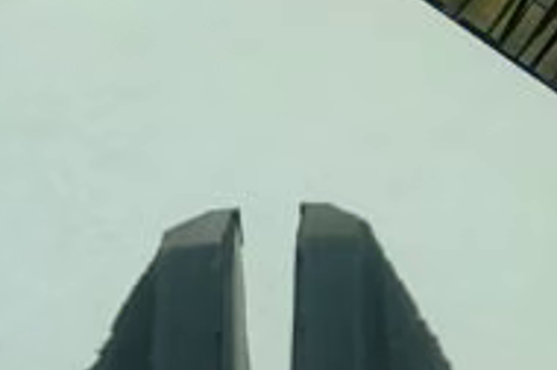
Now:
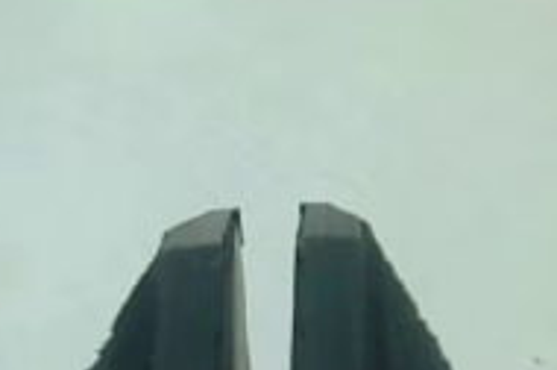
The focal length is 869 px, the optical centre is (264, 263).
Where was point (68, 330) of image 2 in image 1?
out of view
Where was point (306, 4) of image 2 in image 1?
[151, 62]
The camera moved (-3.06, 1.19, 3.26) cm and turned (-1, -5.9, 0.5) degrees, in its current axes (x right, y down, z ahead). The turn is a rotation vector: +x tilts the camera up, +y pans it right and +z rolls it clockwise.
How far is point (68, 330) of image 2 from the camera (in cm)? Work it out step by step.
Match in image 1: out of view, so can't triangulate
Depth by eye ≈ 21.9 cm
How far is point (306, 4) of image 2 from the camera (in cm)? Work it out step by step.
Match in image 1: (151, 62)
Lens distortion: small
Corrected for the turn = (151, 62) rotated by (1, 5.9, -0.5) degrees = (239, 48)
Parallax in x = 239 - 306 = -67 px
Pixels from centre = 239 - 264 = -25 px
Depth = (focal length · move right - pixels from centre · move ahead) / parallax = (869 · (-3.06) - (-25) · 3.26) / (-67) = (-2659.14 - (-81.5)) / (-67) = -2577.64 / (-67) = 38.5 cm
